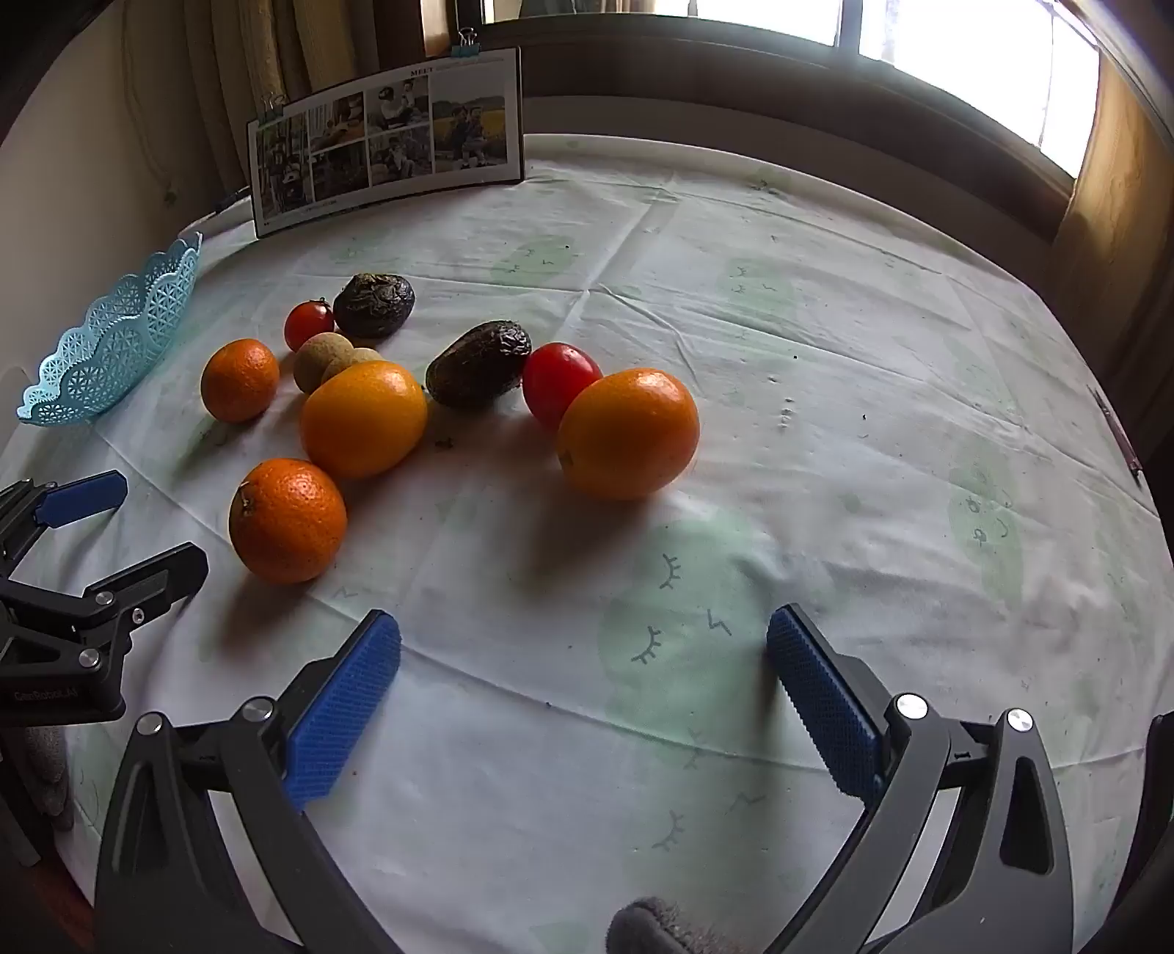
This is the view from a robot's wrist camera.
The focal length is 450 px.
Give an estimate of the distance between the small orange near (629,432) and the smooth orange near (287,514). Tell me briefly.
Roughly 9.5 cm.
With the gripper opened to 2.1 cm, will the small orange near (629,432) fit between the fingers?
nope
Where along the depth axis is the smooth orange near (287,514), counting from the camera? Answer in a sentence.
Its depth is about 10.2 cm.
